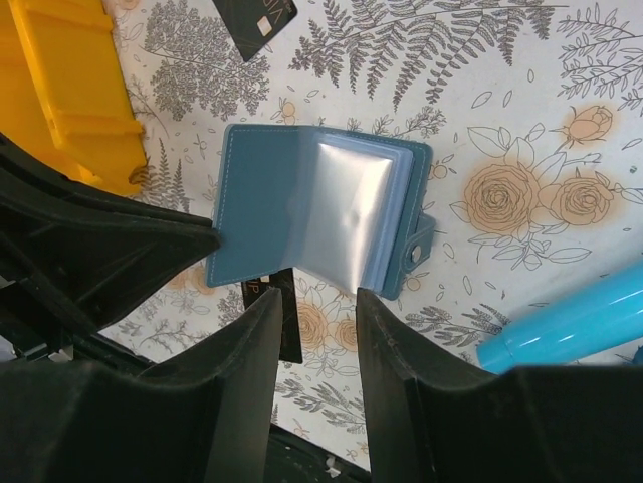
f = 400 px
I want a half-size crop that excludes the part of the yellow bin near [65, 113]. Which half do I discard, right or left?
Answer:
left
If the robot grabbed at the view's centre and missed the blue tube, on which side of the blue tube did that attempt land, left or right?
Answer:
left
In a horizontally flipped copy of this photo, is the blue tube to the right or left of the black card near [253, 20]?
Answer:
left
